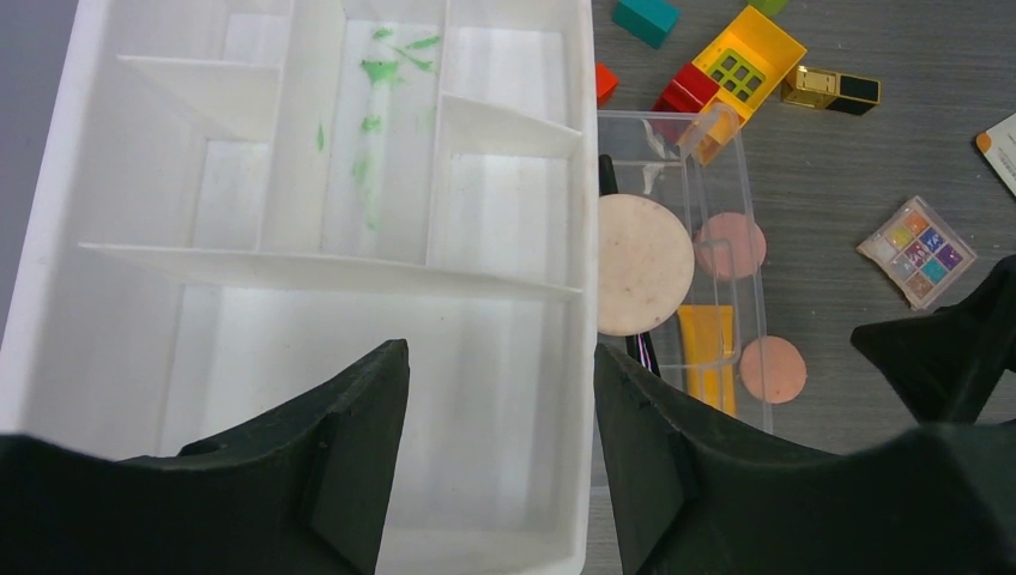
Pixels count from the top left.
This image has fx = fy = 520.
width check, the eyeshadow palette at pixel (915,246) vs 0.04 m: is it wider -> Yes.
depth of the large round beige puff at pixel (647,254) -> 0.317 m.
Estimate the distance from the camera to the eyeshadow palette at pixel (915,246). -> 0.433 m.
